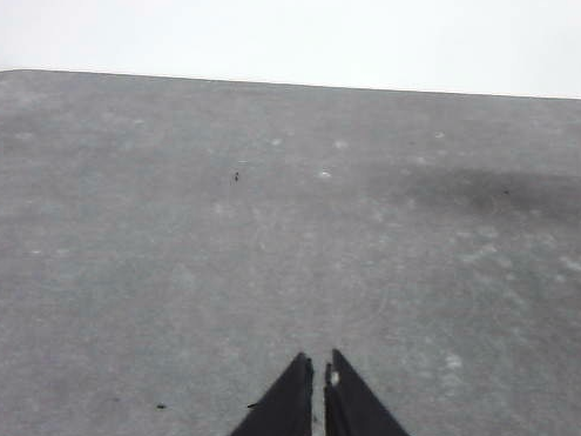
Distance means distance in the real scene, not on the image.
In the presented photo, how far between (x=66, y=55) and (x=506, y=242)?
58.4 cm

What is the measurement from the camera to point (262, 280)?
0.340m

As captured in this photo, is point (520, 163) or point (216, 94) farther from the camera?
point (216, 94)

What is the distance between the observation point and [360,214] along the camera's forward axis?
1.377ft

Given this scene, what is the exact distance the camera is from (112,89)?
2.156 feet

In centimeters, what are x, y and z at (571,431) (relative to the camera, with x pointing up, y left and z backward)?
(-10.1, -13.3, -24.4)

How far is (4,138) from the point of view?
0.518 m

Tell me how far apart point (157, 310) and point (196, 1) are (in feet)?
1.542

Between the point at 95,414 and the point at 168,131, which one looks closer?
the point at 95,414

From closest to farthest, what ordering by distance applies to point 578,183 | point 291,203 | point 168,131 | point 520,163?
point 291,203, point 578,183, point 520,163, point 168,131

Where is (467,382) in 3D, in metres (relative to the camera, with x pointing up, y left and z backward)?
(-0.085, -0.092, -0.269)

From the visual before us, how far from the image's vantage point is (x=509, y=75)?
2.271 feet

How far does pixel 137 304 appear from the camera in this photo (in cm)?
31.6

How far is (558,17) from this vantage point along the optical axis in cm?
65.3

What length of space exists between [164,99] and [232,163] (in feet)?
0.633

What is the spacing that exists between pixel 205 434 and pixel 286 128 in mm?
388

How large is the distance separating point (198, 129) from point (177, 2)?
200mm

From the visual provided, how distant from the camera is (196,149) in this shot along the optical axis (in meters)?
0.514

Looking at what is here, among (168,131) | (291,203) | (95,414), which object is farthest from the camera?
(168,131)

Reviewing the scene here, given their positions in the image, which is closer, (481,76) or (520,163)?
(520,163)

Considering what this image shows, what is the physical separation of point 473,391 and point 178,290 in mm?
179

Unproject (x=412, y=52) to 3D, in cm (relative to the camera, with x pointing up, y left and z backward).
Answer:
(21.0, -15.5, -68.2)

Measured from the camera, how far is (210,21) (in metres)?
0.673
